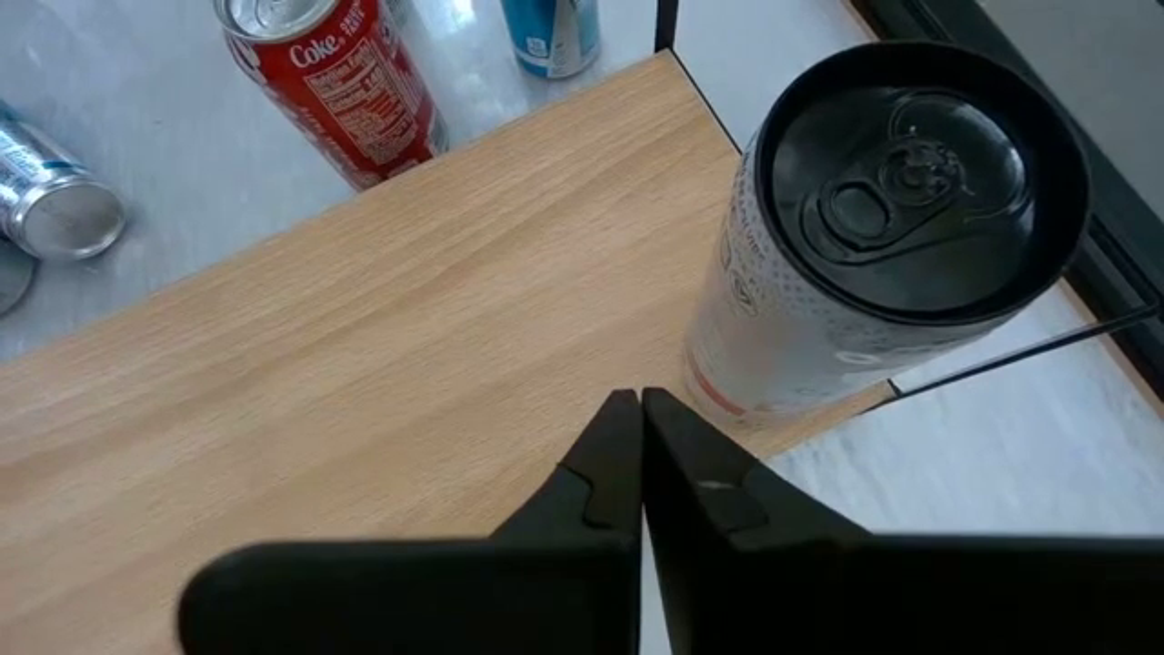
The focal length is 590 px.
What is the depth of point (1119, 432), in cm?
27.2
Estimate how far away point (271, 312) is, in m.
0.28
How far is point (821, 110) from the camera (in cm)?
11.3
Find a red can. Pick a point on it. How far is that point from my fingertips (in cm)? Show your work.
Where the fingertips would meet: pixel (638, 428), depth ≈ 10.9 cm
Red can: pixel (317, 48), depth ≈ 22.3 cm
Forward = object depth − fingertip depth = 22.3 − 10.9 = 11.4 cm
Right of the fingertips ≈ -11.1 cm
Down from the fingertips ≈ -12.5 cm
Distance = √(forward² + right² + down²) = √(11.4² + (-11.1)² + (-12.5)²) = 20.2 cm
